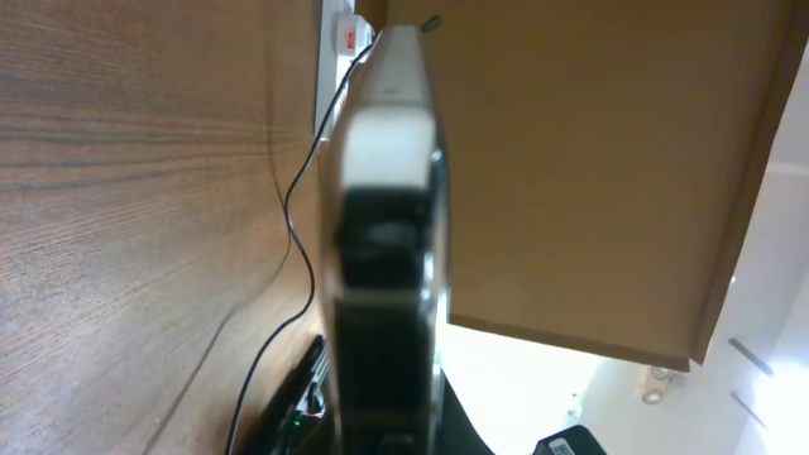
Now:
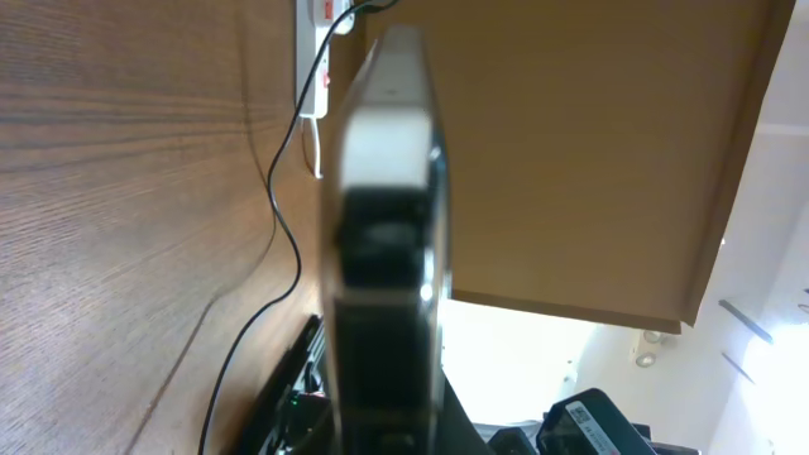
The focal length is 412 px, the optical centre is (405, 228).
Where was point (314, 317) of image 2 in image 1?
[319, 337]
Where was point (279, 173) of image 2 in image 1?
[297, 195]
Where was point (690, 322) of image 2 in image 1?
[699, 360]
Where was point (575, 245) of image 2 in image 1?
[583, 277]
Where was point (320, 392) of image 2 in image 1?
[322, 412]
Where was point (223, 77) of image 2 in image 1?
[249, 102]
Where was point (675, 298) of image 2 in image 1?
[683, 334]
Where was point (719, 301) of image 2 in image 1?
[729, 339]
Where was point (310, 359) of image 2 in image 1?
[314, 379]
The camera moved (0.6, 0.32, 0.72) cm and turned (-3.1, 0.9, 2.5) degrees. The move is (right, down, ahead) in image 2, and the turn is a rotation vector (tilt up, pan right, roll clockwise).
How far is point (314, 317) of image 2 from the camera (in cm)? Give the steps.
Match in image 1: (319, 337)
Lens distortion: small
With the camera's turn undone = (319, 337) rotated by (3.1, -0.9, -2.5) degrees = (318, 318)
Disparity in x = 318 - 314 = 4 px, too small to triangulate
Depth: about 66.6 cm
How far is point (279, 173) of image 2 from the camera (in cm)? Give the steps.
Match in image 1: (297, 195)
Lens distortion: small
With the camera's turn undone = (297, 195) rotated by (3.1, -0.9, -2.5) degrees = (288, 177)
Disparity in x = 288 - 279 = 9 px, too small to triangulate
Depth: about 47.4 cm
